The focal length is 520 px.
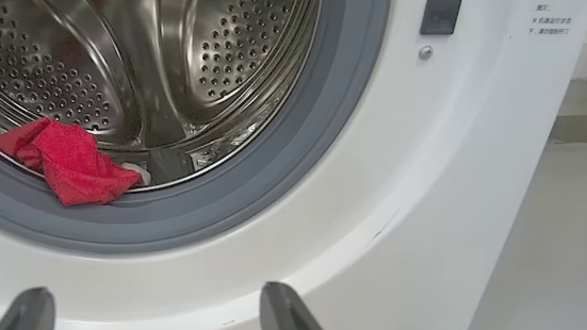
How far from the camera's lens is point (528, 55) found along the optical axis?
14.07 inches

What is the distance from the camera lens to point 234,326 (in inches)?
16.08

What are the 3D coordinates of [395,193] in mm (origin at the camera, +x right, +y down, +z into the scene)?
(71, 22, 395)

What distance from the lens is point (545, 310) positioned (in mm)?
896

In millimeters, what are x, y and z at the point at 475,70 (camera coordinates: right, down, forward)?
(110, -57, 366)

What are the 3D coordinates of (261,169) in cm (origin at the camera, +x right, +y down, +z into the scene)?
(-2.3, 0.4, 37.6)

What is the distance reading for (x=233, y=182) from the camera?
383 mm

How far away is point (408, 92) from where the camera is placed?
1.209 feet

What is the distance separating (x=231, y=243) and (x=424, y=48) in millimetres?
183

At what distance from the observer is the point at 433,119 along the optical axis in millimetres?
381

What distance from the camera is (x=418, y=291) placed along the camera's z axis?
1.389 ft

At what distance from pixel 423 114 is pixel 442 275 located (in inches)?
5.01

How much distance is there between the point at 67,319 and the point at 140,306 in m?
0.060

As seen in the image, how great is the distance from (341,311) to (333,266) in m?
0.041

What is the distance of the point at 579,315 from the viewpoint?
898 millimetres

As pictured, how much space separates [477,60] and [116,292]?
29.8 centimetres

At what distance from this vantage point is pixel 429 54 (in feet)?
1.179
